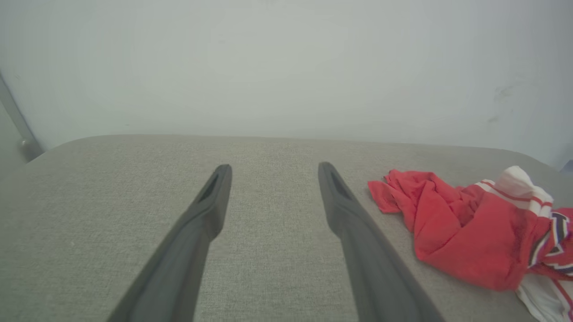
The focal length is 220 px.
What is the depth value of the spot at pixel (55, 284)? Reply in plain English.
Roughly 181 millimeters.
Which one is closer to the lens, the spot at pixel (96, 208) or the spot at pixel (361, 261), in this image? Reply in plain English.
The spot at pixel (361, 261) is the nearer one.
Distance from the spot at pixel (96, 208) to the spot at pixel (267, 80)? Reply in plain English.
Around 440 millimeters.
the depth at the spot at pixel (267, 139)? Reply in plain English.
Estimated at 455 millimeters.
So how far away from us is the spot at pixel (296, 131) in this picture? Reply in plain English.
Looks like 647 millimeters.
